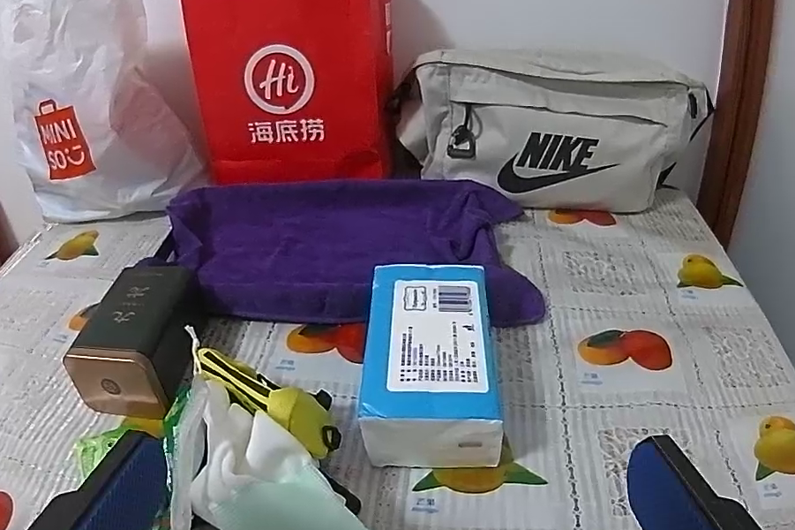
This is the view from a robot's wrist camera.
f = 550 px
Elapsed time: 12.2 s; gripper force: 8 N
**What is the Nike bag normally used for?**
Carrying personal belongings

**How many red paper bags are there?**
There is one red paper bag.

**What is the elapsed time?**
12.2 s

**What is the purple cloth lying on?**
The fruit-patterned tablecloth

